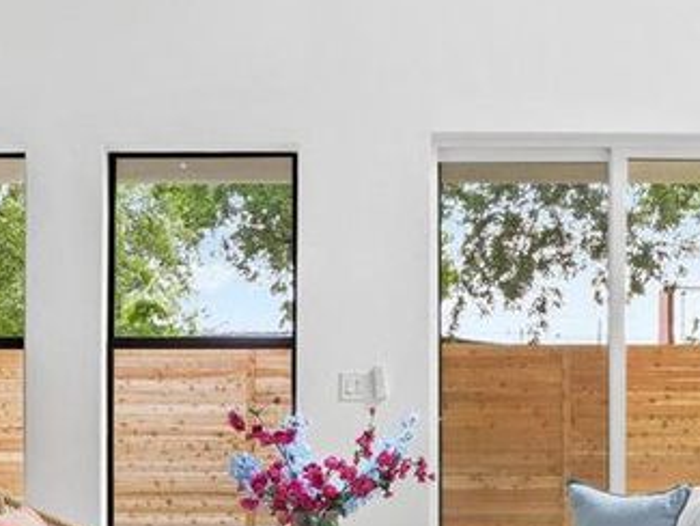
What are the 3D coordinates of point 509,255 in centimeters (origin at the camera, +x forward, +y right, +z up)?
(562, 71, 3)

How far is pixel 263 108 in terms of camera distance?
551 centimetres

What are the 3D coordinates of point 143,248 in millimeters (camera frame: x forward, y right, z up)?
(5536, -916, 57)

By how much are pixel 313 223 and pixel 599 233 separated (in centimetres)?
129

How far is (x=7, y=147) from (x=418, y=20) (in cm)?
187

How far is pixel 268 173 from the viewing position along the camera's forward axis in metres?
5.59

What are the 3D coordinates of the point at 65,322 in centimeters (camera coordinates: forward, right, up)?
(539, -123, -26)

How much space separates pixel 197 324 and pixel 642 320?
1.98 m

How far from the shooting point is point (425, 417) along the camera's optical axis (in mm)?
5361

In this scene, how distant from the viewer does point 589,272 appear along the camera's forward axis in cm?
561

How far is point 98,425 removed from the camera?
534 cm

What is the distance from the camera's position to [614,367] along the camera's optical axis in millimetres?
5517

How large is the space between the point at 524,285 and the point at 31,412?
7.37ft

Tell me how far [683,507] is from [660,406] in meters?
1.51

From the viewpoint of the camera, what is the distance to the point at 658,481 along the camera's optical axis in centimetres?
547

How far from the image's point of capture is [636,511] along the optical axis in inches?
158

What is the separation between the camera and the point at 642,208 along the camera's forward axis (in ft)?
18.5

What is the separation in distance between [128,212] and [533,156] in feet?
5.96
